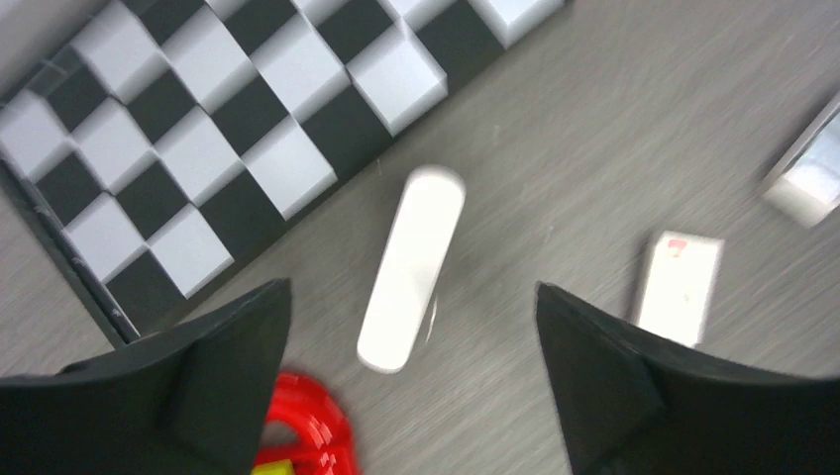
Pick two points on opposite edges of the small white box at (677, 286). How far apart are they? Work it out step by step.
Real size ≈ 3.5 cm
Edges: (645, 279), (711, 294)
Size in the image = √((711 - 645)² + (294 - 279)²) = 68 px
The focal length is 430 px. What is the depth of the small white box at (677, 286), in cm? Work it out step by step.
Depth = focal length · real size / size in the image = 430 · 3.5 / 68 = 22.1 cm
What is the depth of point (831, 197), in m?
0.219
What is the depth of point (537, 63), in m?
0.250
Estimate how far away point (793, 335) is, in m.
0.236
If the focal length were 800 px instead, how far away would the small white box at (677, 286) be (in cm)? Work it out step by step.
Depth = focal length · real size / size in the image = 800 · 3.5 / 68 = 41.2 cm
